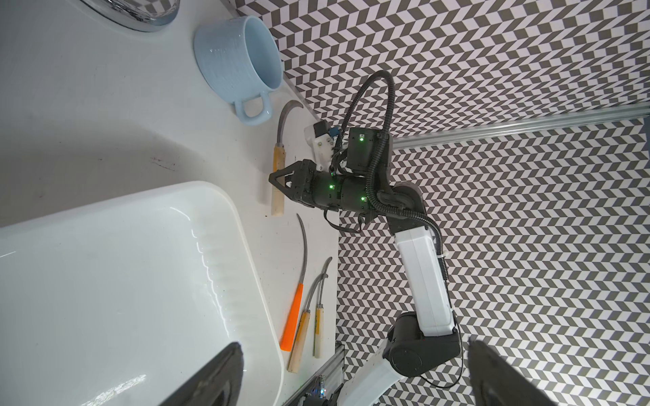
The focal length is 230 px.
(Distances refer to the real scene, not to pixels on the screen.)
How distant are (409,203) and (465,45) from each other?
0.381 m

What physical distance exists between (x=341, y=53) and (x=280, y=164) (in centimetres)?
26.8

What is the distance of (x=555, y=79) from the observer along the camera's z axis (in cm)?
56.7

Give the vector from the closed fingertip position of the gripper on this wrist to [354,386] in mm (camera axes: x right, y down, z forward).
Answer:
(20, 257, 347)

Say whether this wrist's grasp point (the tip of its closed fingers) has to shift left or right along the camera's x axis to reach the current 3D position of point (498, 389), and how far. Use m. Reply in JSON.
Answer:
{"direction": "right", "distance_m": 0.048}

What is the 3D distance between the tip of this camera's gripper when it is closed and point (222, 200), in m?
0.248

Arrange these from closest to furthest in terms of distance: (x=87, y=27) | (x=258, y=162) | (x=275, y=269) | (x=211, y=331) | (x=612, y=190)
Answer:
1. (x=87, y=27)
2. (x=211, y=331)
3. (x=258, y=162)
4. (x=275, y=269)
5. (x=612, y=190)

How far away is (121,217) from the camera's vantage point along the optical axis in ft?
0.807

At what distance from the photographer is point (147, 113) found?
0.898ft

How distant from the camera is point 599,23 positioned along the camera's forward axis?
0.433 metres

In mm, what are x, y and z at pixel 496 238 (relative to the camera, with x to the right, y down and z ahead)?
(480, 63, 722)

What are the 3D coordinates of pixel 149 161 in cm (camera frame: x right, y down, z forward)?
(-23.5, -6.3, 27.4)

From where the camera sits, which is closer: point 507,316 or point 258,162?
point 258,162

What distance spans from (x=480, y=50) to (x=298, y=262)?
624 mm

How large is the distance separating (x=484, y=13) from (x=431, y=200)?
482mm

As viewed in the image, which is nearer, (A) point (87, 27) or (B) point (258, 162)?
(A) point (87, 27)

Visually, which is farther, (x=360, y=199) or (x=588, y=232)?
(x=588, y=232)

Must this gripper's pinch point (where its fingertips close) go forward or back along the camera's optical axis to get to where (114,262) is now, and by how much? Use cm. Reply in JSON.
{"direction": "forward", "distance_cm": 14.7}

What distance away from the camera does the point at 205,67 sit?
1.060ft

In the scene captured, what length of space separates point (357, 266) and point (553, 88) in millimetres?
743

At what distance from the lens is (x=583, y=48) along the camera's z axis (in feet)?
1.590

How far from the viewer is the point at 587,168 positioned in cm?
66.2

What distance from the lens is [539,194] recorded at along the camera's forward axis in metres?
0.693

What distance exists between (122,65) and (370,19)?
393mm

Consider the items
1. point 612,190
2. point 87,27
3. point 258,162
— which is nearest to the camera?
point 87,27

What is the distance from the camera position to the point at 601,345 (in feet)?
1.987

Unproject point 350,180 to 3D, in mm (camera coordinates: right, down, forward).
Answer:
(11, -54, 368)
